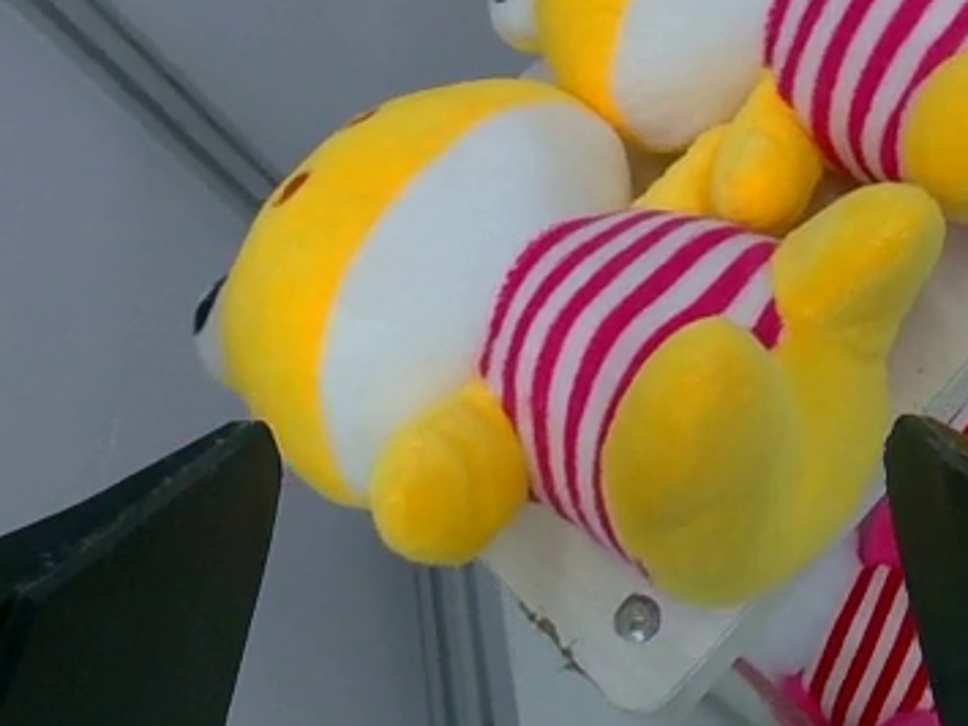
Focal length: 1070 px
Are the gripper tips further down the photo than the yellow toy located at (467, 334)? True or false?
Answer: True.
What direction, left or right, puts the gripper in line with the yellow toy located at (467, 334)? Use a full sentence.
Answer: In the photo, the yellow toy located at (467, 334) is found to the left of the gripper.
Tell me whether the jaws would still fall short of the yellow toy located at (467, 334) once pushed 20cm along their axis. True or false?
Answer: false
